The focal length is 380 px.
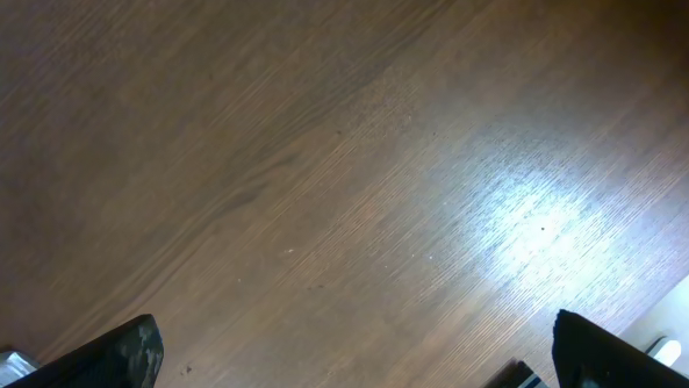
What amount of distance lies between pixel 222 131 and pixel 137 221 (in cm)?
11.2

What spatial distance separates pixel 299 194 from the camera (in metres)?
0.35

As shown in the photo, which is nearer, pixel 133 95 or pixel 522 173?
pixel 133 95

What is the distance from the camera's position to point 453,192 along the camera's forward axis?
0.36 meters

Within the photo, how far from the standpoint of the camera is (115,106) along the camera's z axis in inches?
12.70

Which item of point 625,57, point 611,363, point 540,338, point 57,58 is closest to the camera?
point 611,363

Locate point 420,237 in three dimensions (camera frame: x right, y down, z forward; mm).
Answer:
(73, 42, 365)

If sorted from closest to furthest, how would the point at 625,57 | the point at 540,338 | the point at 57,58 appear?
the point at 57,58
the point at 625,57
the point at 540,338

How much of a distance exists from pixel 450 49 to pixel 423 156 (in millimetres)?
99

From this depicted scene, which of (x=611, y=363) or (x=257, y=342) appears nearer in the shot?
(x=611, y=363)

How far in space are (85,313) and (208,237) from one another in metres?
0.13

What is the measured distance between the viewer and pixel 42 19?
30.8cm

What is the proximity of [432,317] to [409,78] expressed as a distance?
0.23 metres

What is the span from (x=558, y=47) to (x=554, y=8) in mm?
34

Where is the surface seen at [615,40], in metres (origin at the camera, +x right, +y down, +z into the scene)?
(0.257, -0.146, 0.357)

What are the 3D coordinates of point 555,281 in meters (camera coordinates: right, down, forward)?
(0.218, 0.091, 0.386)

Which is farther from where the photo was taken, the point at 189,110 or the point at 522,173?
the point at 522,173

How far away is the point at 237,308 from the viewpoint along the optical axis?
356 mm

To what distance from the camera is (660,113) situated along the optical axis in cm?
37.2

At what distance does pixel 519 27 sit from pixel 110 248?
1.392 ft

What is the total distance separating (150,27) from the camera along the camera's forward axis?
31.7cm

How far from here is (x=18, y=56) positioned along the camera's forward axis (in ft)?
1.02

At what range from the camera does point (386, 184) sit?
0.35 metres
